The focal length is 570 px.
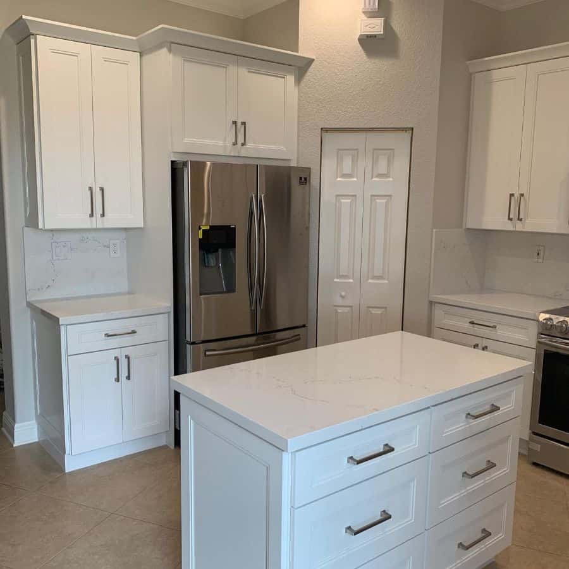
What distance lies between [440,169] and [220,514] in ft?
9.00

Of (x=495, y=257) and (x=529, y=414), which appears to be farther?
(x=495, y=257)

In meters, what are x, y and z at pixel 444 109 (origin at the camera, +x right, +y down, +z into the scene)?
(1.04, -1.14, 3.69)

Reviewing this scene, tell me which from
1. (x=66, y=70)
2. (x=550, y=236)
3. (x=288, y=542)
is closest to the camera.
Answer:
(x=288, y=542)

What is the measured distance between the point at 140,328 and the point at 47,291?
719 mm

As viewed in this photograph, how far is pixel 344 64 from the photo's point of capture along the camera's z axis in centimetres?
373

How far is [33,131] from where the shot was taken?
126 inches

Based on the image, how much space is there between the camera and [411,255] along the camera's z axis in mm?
3814

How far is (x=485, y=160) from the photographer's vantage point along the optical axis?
3.81 meters

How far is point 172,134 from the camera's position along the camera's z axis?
10.9 feet

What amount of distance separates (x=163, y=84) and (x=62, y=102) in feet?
1.88

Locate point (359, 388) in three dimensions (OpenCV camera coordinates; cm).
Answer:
(26, 36, 194)

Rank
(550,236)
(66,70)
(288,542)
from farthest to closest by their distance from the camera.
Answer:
(550,236), (66,70), (288,542)

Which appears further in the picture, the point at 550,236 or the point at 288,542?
the point at 550,236

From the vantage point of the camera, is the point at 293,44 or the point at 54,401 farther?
the point at 293,44

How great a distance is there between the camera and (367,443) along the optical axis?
171cm

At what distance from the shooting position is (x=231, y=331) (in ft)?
11.5

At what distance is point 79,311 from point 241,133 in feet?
4.84

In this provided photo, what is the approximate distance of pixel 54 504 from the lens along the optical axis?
2889mm

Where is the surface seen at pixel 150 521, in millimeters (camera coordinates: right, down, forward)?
(-649, 1152, 2748)

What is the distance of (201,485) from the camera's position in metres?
1.90

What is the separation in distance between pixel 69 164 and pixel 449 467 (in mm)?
2601

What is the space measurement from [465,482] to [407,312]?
1881 mm
